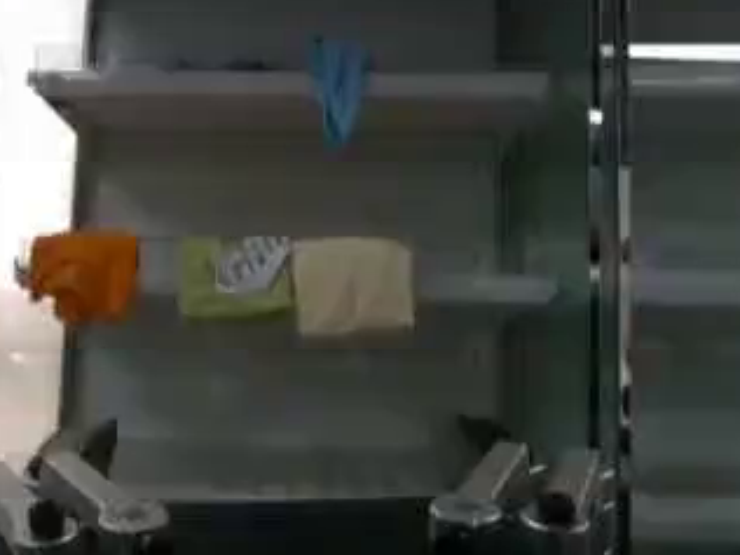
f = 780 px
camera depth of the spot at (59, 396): 1.58 metres
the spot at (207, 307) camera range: 1.24 metres
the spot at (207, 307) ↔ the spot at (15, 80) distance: 0.51 metres
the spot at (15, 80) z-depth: 1.25 metres
